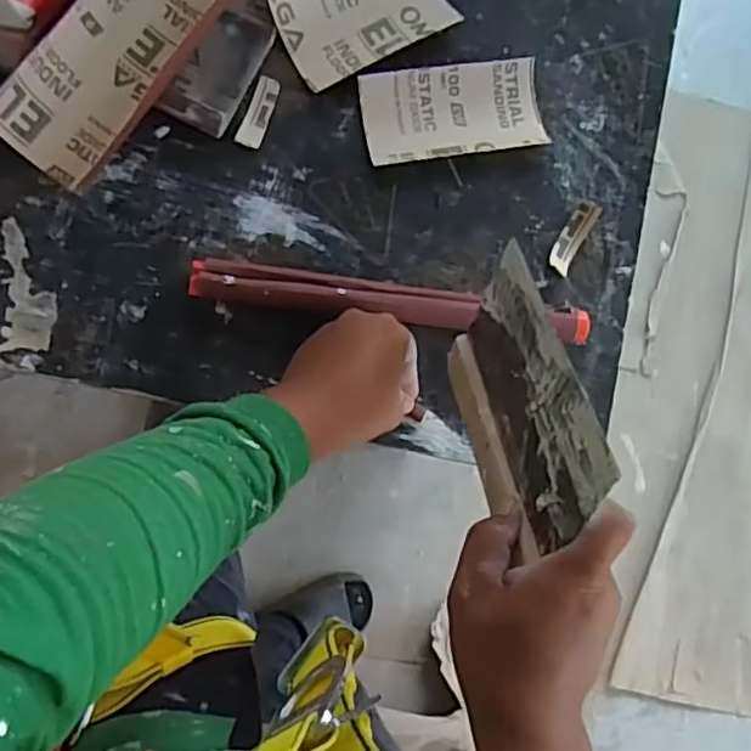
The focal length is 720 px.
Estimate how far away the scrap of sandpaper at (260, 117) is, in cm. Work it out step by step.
Edge pixels: (274, 78), (245, 147)
True span ≈ 6.1 cm
Span in pixels = √((274 − 245)² + (147 − 78)²) = 75 px
Distance from the camera = focal length × true span ÷ span in pixels = 720 × 6.1 ÷ 75 = 58.6 cm
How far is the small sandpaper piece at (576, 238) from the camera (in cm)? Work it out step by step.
Edge pixels: (592, 201), (554, 271)
True span ≈ 6.8 cm
Span in pixels = √((592 − 554)² + (271 − 201)²) = 80 px
Distance from the camera = focal length × true span ÷ span in pixels = 720 × 6.8 ÷ 80 = 61.2 cm
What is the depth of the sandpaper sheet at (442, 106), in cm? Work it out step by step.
Edge pixels: (361, 122), (535, 98)
True span ≈ 14.9 cm
Span in pixels = √((535 − 361)² + (122 − 98)²) = 176 px
Distance from the camera = focal length × true span ÷ span in pixels = 720 × 14.9 ÷ 176 = 61.0 cm
